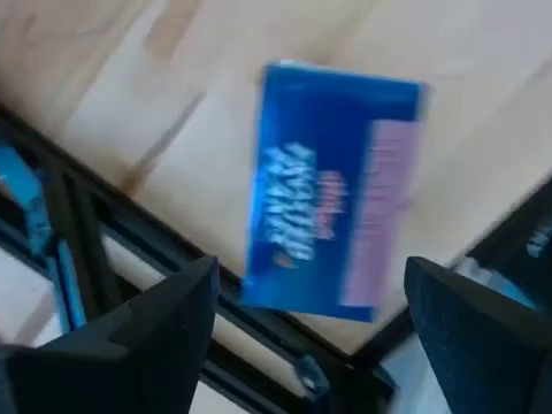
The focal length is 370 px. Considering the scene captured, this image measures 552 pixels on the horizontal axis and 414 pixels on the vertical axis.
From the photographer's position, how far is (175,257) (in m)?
0.222

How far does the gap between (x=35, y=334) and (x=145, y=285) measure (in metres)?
0.101

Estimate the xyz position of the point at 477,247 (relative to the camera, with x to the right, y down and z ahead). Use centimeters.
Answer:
(12.3, 2.5, 22.3)

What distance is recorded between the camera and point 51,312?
0.256m

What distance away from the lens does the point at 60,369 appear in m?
0.041

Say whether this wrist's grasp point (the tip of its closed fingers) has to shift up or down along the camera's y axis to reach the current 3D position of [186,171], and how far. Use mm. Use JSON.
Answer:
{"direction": "up", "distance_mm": 41}

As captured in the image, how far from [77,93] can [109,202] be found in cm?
6.5

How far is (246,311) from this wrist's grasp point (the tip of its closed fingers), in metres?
0.134

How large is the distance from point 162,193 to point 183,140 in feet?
0.119

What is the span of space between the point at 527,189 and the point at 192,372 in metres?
0.211

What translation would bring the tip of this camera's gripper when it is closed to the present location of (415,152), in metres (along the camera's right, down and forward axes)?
(0.066, -0.051, 0.098)

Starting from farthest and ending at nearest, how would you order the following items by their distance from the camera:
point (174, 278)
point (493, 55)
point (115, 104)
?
point (115, 104) > point (493, 55) > point (174, 278)

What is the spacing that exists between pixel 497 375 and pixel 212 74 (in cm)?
18.8

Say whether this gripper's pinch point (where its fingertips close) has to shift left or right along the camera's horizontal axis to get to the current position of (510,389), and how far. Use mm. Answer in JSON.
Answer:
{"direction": "right", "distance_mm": 29}

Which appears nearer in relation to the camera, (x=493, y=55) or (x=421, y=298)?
(x=421, y=298)

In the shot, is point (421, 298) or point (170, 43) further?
point (170, 43)

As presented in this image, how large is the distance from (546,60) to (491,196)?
75 mm

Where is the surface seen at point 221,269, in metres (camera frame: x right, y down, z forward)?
(-0.035, 0.040, 0.239)

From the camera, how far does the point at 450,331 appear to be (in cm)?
8.2

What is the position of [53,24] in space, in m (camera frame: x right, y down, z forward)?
(-0.120, -0.099, 0.203)

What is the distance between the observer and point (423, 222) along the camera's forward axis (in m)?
0.221

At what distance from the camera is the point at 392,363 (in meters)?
0.237

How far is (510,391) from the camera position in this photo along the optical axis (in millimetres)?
65

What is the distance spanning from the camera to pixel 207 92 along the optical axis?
208mm

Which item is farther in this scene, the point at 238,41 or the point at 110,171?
the point at 110,171

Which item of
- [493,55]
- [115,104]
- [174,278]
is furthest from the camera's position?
[115,104]

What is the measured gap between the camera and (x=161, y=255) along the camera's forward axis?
0.221 meters
